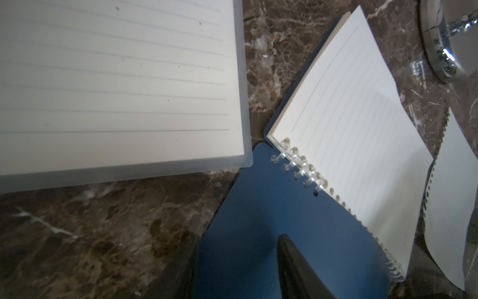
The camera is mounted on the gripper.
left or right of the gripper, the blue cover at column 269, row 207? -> right
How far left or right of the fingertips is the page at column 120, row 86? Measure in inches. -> left: 2.3
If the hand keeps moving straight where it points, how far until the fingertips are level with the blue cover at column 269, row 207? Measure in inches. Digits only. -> 0.9
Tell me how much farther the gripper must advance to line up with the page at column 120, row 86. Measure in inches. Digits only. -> 0.9
